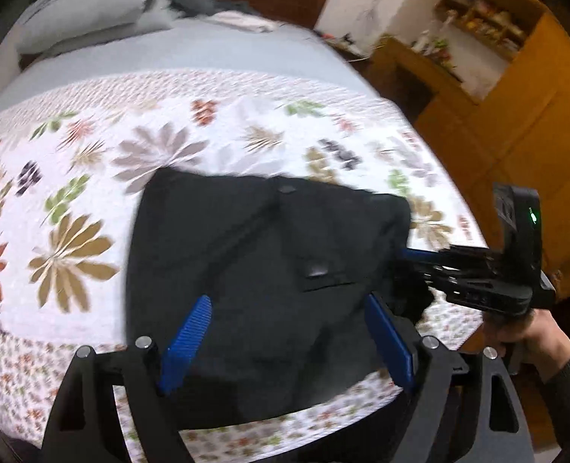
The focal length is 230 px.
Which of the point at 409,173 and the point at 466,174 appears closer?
the point at 409,173

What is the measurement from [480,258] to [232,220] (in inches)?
9.60

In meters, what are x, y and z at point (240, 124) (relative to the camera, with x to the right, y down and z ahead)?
(-0.086, -0.204, 0.405)

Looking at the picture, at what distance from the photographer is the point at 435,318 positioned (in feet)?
0.99

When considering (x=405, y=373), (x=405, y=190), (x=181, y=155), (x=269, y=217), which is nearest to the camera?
(x=405, y=373)

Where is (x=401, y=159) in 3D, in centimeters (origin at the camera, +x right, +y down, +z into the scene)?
(29.5, -18.5, 51.6)

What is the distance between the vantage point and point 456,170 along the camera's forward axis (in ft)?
4.10

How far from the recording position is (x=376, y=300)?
106mm

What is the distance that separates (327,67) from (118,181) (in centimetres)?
87.7

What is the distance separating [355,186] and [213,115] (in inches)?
11.60

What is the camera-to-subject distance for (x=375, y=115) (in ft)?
2.02

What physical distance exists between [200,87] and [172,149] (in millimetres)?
217

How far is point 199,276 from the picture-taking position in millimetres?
177

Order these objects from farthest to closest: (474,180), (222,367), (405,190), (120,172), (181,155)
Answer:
(474,180), (405,190), (181,155), (120,172), (222,367)

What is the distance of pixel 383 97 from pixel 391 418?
227.5 cm

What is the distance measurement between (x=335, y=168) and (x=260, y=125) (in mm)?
167

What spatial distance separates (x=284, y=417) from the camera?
0.589 feet

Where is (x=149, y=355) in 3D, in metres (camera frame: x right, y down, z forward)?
(-0.049, 0.044, 0.064)

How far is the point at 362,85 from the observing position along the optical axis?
78.7 cm

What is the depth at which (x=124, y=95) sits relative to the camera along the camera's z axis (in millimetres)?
357

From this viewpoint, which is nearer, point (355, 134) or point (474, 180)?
point (355, 134)

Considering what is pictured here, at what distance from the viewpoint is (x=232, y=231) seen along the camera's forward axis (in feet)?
0.64
